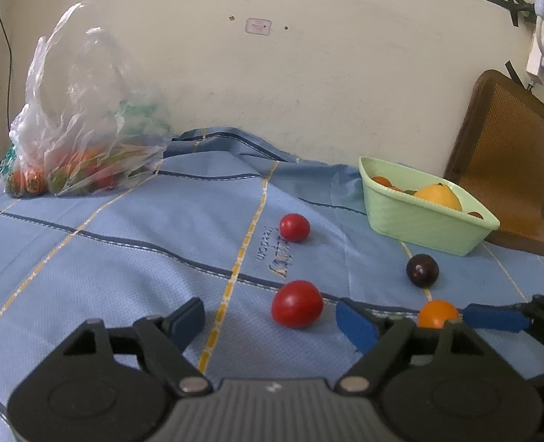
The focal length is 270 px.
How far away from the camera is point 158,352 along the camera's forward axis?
69 millimetres

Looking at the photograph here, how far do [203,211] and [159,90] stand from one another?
0.796 feet

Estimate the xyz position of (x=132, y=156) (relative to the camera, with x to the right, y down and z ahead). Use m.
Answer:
(-0.171, -0.082, 0.299)

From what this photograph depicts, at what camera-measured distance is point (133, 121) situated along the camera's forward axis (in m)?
0.306

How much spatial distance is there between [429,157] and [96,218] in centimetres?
48.2

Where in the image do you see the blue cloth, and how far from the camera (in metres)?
[121,244], 0.199 metres

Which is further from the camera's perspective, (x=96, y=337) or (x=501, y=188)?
(x=501, y=188)

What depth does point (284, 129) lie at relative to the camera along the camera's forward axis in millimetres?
398

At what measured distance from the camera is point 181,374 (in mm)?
60

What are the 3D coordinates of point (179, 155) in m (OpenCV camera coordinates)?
(-0.128, -0.092, 0.360)

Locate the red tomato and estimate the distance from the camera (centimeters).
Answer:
(297, 303), 14.6 centimeters

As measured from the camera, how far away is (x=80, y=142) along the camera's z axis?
0.254 metres

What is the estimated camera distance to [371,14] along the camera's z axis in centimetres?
29.0

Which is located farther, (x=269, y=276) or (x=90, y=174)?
(x=90, y=174)

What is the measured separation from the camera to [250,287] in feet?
0.598

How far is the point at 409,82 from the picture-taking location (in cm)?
34.0

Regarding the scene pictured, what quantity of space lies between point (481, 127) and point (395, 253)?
12.42 inches

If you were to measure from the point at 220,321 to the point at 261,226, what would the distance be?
0.385 feet

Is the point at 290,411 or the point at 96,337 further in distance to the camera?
the point at 96,337
